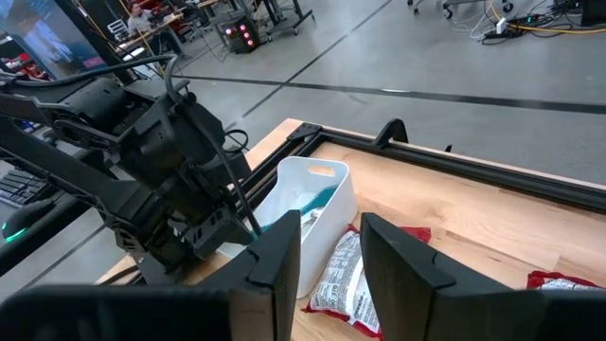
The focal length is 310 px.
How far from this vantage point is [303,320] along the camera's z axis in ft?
1.270

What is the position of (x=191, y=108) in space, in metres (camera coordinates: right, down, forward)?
(-0.112, -0.064, 0.308)

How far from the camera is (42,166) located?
16.28 inches

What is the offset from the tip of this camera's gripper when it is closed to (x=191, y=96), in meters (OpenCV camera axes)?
(-0.124, -0.096, 0.205)

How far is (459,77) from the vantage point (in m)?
2.266

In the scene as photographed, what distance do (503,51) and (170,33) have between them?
4.831 metres

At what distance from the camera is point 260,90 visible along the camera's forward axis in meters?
3.371

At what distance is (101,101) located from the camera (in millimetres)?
315

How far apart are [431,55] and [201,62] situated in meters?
3.789

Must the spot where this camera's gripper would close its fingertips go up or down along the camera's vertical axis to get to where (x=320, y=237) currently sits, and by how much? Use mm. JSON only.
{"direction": "down", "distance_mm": 66}

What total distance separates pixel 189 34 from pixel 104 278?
18.806 ft

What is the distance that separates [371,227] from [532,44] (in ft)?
9.434

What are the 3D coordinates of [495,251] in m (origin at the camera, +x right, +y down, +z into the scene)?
(0.227, 0.093, 0.360)

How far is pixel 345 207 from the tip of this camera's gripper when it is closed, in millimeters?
342

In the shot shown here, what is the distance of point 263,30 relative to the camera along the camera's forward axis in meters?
4.646

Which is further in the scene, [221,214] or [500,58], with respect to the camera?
[500,58]

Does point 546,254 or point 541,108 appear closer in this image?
point 546,254

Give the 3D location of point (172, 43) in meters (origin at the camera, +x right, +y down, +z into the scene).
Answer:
(-2.229, -2.211, 5.235)

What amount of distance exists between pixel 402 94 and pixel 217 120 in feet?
7.409

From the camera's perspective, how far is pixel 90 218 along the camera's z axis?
2.785 meters

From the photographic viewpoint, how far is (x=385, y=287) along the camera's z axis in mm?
80

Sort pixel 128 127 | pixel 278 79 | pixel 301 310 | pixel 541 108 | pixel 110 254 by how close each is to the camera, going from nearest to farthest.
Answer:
1. pixel 128 127
2. pixel 301 310
3. pixel 541 108
4. pixel 110 254
5. pixel 278 79

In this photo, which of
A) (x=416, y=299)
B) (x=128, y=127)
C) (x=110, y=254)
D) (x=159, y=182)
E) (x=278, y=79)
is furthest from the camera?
(x=278, y=79)

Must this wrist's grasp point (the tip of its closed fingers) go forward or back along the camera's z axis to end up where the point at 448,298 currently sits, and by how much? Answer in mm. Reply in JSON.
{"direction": "back", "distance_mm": 56}

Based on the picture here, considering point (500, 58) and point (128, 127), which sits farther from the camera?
point (500, 58)

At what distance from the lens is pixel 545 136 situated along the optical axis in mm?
1578

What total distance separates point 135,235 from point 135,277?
0.531 feet
